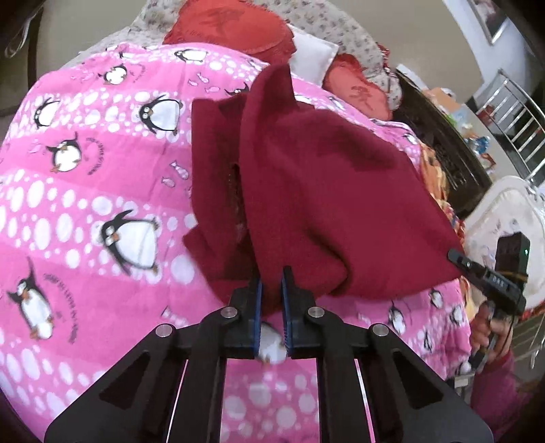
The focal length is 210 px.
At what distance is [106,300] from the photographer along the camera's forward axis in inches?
4.36

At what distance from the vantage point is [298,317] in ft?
0.26

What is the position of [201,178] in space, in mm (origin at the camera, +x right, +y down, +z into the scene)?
(-52, -34, 151)

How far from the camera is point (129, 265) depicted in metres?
0.13

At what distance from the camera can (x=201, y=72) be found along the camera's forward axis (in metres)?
0.21

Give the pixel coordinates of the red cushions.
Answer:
(231, 27)

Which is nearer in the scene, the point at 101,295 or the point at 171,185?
the point at 101,295

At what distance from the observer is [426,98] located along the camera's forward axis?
85.9 centimetres

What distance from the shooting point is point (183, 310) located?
139 mm

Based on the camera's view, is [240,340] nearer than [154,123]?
Yes

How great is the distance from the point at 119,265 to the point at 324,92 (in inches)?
18.03

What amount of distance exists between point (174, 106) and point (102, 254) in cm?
16.9

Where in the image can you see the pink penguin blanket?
[85,204]

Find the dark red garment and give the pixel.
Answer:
(326, 190)

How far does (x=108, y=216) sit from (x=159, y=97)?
0.473 feet

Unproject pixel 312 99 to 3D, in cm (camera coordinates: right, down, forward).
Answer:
(7.6, -21.8, 32.0)

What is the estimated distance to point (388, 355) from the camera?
5.3 cm

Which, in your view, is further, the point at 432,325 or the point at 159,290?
the point at 432,325

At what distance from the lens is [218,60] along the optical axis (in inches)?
9.34

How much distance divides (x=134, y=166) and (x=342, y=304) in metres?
0.24
